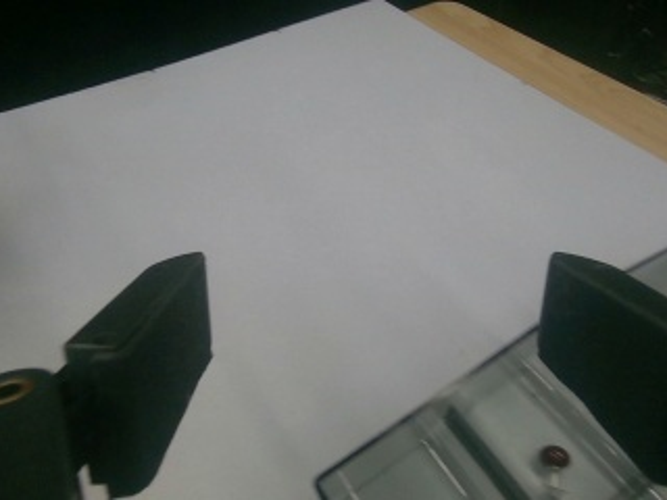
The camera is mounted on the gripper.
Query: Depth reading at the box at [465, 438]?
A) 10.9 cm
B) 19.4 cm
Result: B)
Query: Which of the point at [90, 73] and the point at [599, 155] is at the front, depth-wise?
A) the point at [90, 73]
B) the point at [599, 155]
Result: B)
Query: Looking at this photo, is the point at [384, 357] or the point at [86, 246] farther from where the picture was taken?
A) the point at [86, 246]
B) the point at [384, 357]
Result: A)
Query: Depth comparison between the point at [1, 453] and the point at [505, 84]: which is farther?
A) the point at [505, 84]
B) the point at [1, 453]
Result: A)
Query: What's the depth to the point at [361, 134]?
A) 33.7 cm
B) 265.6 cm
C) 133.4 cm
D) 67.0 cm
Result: A)
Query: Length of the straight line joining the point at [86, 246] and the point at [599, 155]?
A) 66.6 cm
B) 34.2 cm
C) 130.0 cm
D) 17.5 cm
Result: B)
